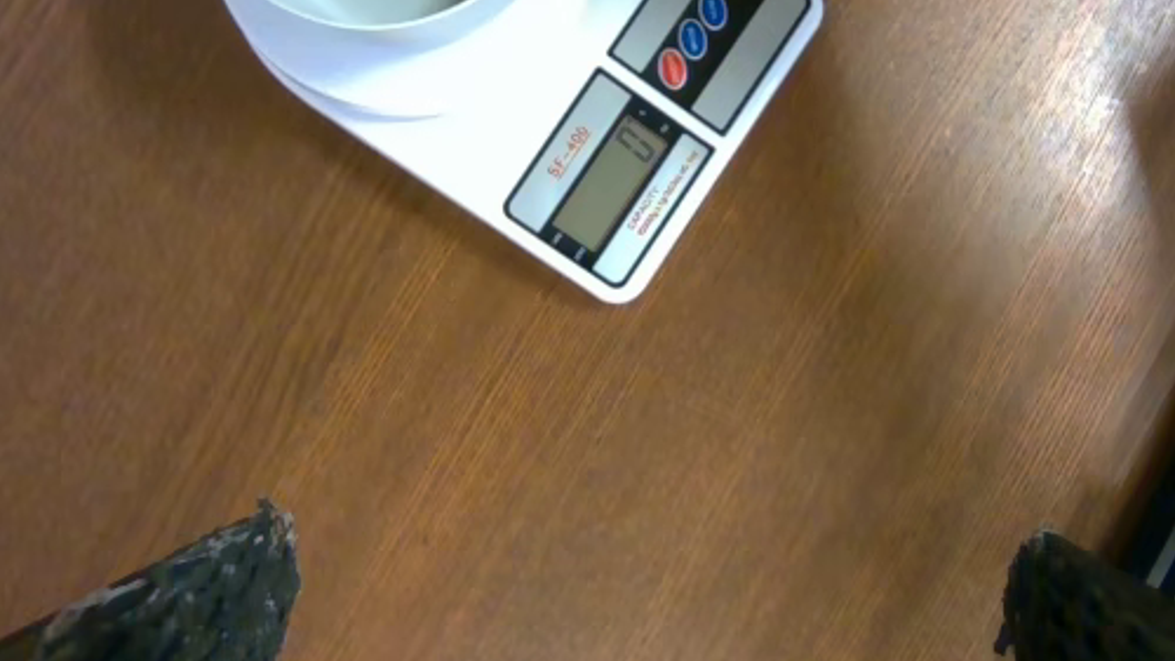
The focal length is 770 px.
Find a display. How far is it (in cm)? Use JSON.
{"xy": [619, 170], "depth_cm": 29.8}
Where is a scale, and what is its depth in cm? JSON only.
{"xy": [572, 118], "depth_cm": 29.4}
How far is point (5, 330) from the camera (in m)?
0.306
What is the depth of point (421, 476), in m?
0.308
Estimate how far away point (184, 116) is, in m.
0.313
